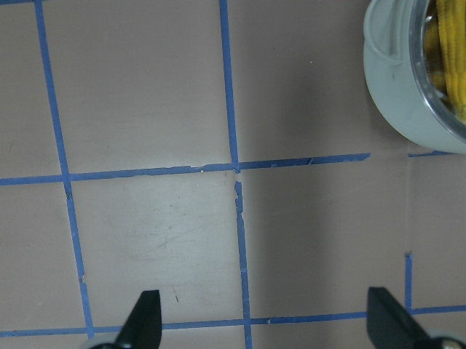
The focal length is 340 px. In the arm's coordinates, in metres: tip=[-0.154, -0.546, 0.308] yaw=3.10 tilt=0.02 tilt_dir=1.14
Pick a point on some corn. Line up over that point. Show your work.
Corn: pixel (450, 10)
Where the gripper would land: (247, 187)
Gap right in the picture ≈ 0.215 m
Gap up in the picture ≈ 0.201 m
Picture right, in the arm's axes = (cos(yaw), sin(yaw)) = (cos(3.10), sin(3.10)) = (-0.999, 0.042)
Picture up, in the arm's axes = (-sin(yaw), cos(yaw)) = (-0.042, -0.999)
Move = gap right * picture right + gap up * picture up = 0.215 * (-0.999, 0.042) + 0.201 * (-0.042, -0.999) = (-0.223, -0.192) m
Target = tip + move = (-0.154, -0.546) + (-0.223, -0.192) = (-0.377, -0.738) m
Distance to move = sqrt((-0.223)^2 + (-0.192)^2) = 0.294 m
Lined up before the move (within 0.02 m)? 0.294 >= 0.02, so no
